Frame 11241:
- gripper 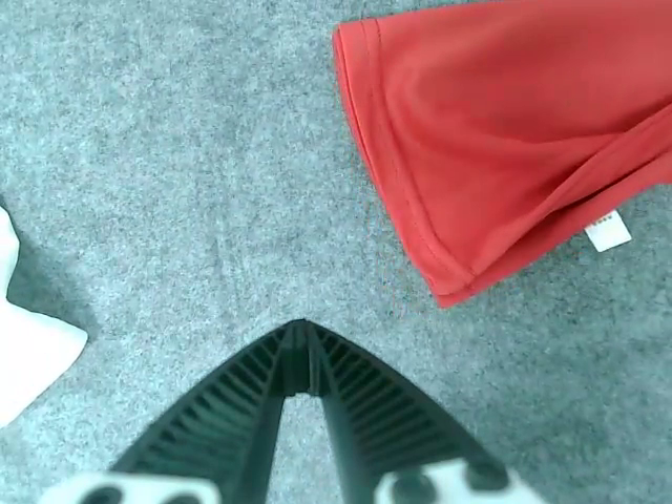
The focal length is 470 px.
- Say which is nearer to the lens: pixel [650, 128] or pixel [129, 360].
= pixel [650, 128]
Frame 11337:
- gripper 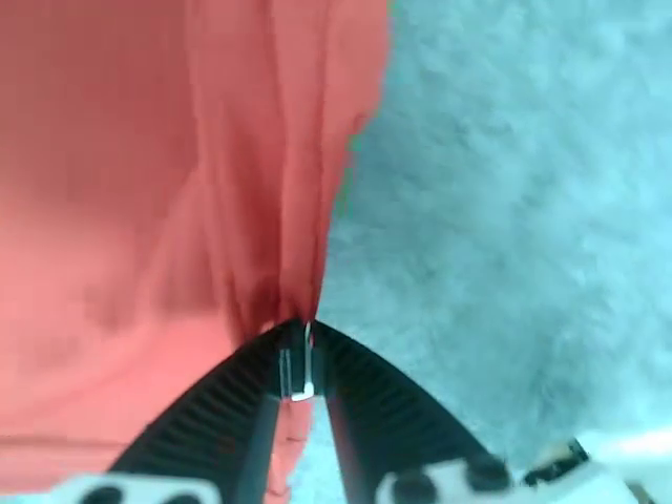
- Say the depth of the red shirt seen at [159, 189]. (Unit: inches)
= 4.5
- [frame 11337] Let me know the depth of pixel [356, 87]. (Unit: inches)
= 4.3
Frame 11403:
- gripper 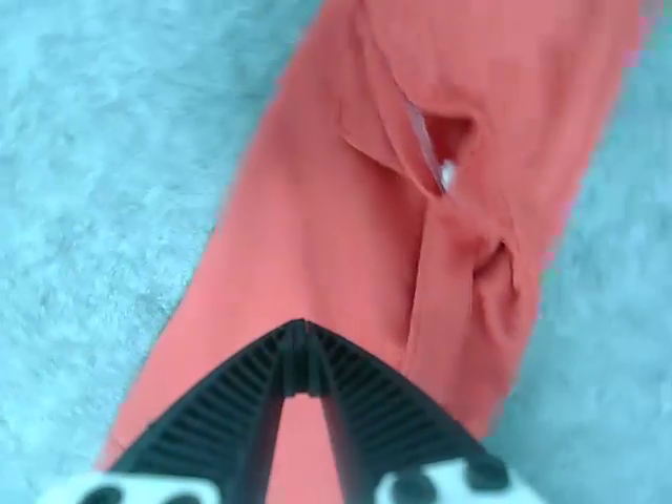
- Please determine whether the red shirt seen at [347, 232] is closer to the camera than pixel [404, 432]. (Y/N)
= N
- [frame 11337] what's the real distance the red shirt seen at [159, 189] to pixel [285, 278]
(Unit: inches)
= 1.6
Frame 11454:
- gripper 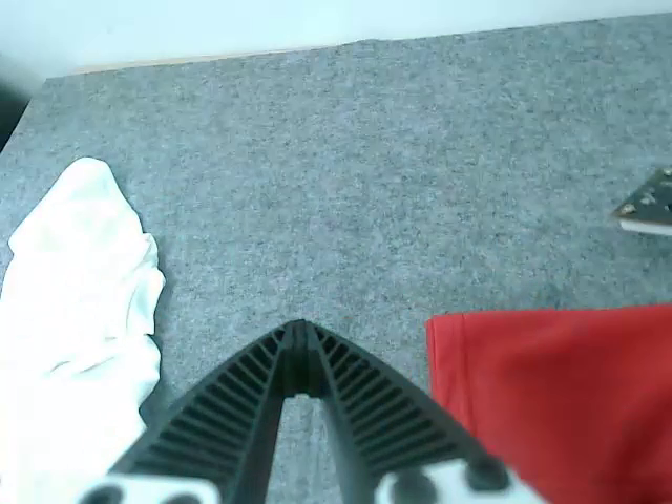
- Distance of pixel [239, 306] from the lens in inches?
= 13.4
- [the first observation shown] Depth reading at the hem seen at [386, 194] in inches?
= 9.4
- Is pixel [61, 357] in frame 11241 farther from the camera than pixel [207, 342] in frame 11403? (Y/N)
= Y
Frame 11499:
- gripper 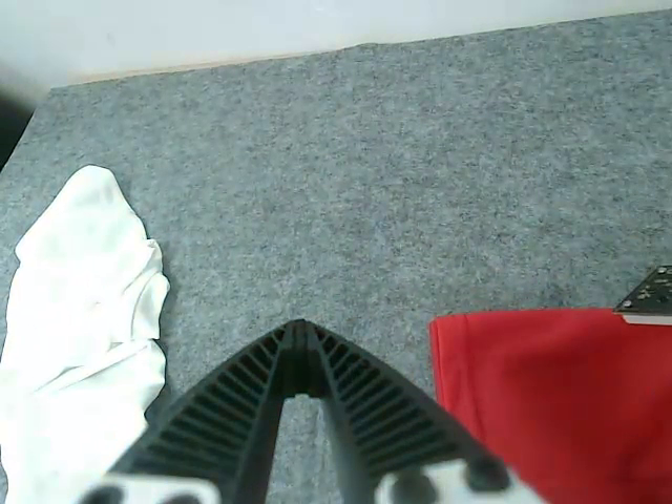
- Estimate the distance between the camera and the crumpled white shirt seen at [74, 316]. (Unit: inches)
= 13.8
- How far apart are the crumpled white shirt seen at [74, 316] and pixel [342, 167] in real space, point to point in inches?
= 9.2
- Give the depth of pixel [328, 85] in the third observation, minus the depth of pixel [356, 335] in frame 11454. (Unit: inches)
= -4.5
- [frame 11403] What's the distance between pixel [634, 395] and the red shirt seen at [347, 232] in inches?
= 5.4
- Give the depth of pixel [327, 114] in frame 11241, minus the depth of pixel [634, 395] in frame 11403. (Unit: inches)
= 1.8
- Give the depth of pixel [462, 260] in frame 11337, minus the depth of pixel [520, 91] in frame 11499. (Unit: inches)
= -9.6
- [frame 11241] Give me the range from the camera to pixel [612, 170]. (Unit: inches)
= 9.0
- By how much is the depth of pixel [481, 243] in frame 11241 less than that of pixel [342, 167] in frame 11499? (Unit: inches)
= 6.2
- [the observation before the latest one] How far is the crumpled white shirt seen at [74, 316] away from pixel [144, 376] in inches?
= 3.0
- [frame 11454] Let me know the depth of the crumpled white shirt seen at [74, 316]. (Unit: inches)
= 13.5
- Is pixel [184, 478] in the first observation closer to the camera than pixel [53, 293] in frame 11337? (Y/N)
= Y
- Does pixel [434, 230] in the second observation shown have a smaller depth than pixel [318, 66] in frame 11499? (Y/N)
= Y
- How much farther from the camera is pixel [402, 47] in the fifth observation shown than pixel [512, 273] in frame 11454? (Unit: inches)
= 5.5
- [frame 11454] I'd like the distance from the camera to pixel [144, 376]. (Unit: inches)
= 12.4
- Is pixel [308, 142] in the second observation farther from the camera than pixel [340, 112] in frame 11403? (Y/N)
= N
